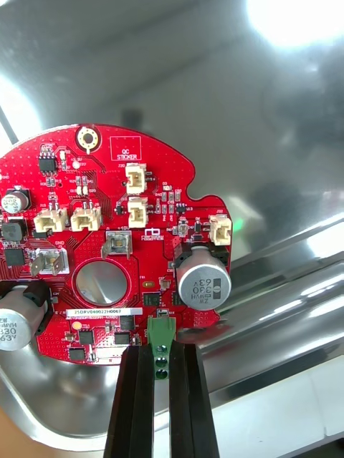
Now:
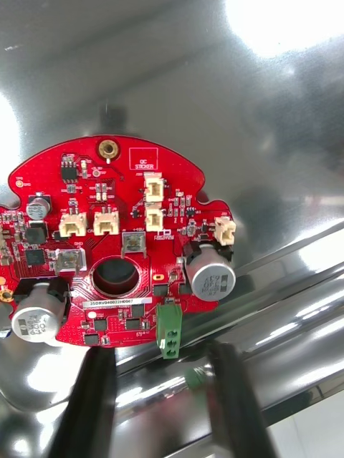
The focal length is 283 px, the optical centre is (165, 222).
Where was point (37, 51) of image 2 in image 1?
[118, 69]
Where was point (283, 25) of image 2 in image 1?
[313, 44]
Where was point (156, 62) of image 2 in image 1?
[209, 76]
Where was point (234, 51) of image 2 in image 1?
[272, 67]
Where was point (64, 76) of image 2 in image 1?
[137, 89]
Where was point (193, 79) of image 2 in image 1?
[238, 90]
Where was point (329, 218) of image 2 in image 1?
out of view
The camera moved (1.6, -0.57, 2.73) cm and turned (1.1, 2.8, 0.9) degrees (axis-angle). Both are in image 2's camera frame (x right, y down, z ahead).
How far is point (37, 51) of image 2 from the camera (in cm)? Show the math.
Same point in image 1: (118, 69)
Lens distortion: small
Corrected for the turn = (118, 69) rotated by (-1.1, -2.8, -0.9) degrees = (102, 75)
Shift in x = 102 - 37 = 65 px
Pixels from centre = 102 - 165 = -63 px
Depth = (focal length * move right - pixels from centre * move ahead) / shift = (283 * 1.6 - (-63) * 2.73) / 65 = (452.8 - (-171.99)) / 65 = 624.79 / 65 = 9.6 cm
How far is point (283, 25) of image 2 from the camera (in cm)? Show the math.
Same point in image 1: (313, 44)
Lens distortion: small
Corrected for the turn = (313, 44) rotated by (-1.1, -2.8, -0.9) degrees = (292, 53)
Shift in y = 53 - 25 = 28 px
Pixels from centre = 53 - 222 = -169 px
Depth = (focal length * move down - pixels from centre * move ahead) / shift = (283 * (-0.57) - (-169) * 2.73) / 28 = (-161.31 - (-461.37)) / 28 = 300.06 / 28 = 10.7 cm
